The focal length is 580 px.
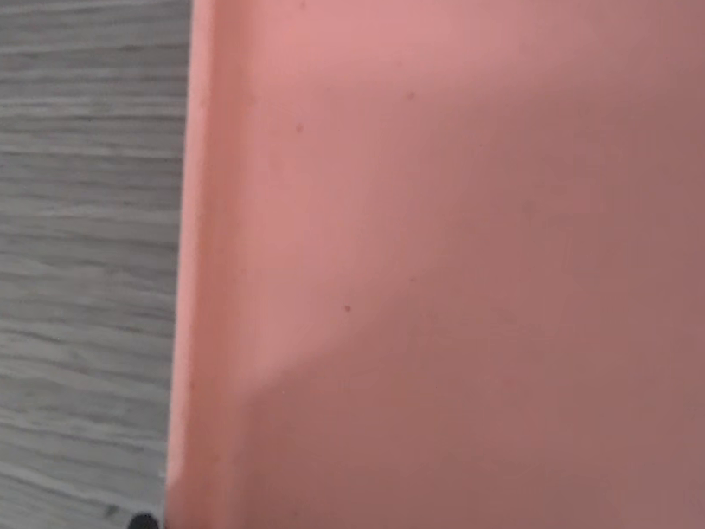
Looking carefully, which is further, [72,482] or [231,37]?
[72,482]

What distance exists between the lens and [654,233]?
0.08 m

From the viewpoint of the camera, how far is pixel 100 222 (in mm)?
96

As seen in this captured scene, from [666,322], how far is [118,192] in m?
0.08

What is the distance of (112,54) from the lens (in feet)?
0.30

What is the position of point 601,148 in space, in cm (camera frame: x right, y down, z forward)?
(3.0, -1.4, 8.3)

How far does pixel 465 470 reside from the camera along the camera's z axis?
3.58 inches

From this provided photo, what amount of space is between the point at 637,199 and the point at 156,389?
7.6cm

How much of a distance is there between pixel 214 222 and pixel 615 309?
2.16 inches

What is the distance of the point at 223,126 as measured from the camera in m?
0.08

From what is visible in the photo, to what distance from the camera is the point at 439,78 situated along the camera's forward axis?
0.275 ft

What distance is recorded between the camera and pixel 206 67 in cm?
8.2

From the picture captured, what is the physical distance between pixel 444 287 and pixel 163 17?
0.06 m

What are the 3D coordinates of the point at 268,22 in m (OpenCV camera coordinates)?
(-0.013, -0.033, 0.083)

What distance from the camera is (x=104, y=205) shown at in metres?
0.10

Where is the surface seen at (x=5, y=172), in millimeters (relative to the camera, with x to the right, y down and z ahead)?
(-66, -16, 98)

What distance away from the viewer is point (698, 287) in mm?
85

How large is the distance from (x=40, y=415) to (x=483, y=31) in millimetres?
98

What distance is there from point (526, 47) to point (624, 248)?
0.03m

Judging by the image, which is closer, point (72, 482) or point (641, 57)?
point (641, 57)
